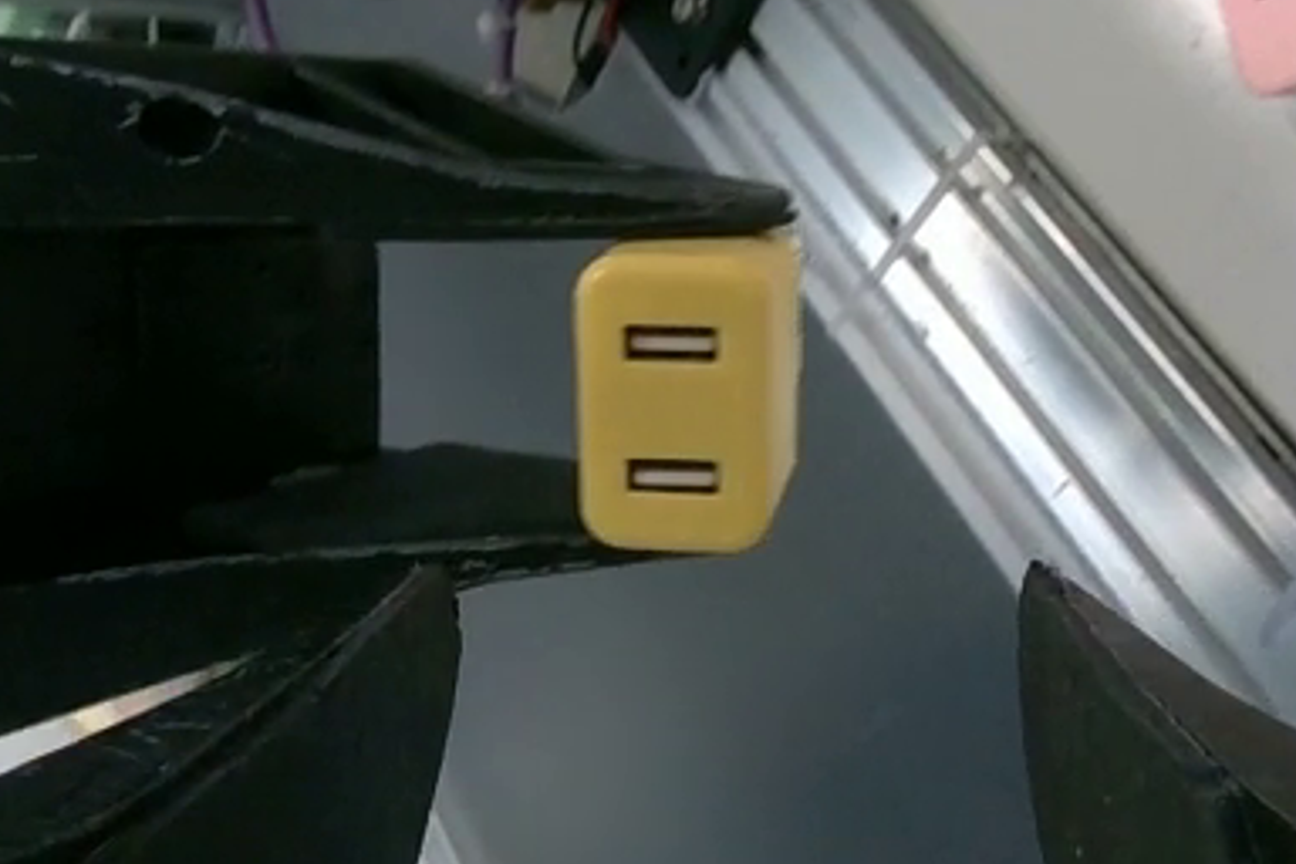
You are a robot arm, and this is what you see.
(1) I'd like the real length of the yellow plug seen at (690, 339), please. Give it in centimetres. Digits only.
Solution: 4.2
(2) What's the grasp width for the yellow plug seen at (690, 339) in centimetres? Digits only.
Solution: 2.9
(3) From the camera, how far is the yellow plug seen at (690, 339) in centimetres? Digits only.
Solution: 17.3
